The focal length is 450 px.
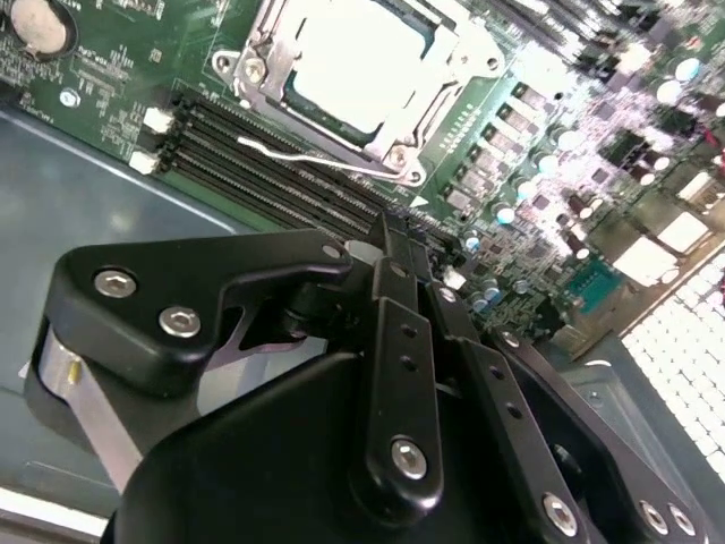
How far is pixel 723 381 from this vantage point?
0.528 feet

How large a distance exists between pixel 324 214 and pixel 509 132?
0.295 feet

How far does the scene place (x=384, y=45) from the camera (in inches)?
6.75

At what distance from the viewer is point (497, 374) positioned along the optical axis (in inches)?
3.72

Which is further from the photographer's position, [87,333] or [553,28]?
[553,28]

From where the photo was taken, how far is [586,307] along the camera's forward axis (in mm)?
231

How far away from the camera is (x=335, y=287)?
10.9 centimetres

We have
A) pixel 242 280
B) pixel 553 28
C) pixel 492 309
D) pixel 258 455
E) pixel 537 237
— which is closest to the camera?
pixel 258 455

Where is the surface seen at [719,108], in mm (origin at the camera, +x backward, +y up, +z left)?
(-178, 65, -144)

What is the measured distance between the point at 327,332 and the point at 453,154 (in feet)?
0.399

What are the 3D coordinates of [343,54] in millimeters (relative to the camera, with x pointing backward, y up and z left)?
(-173, 83, 6)

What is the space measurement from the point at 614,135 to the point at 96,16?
0.720 ft

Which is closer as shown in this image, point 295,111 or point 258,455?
point 258,455

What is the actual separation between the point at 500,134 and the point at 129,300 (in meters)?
0.164

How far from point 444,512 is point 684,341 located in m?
0.165

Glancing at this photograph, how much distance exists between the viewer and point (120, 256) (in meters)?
0.078

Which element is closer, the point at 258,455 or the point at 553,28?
the point at 258,455

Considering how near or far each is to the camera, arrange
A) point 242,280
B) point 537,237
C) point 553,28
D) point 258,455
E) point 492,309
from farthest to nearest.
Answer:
point 492,309 → point 537,237 → point 553,28 → point 242,280 → point 258,455

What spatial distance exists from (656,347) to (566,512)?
0.514 feet

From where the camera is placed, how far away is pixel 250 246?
0.323 ft

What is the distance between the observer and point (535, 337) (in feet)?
0.817

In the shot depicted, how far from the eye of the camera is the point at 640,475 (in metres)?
0.086

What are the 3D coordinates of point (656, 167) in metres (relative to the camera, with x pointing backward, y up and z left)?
(-0.190, 0.044, -0.127)
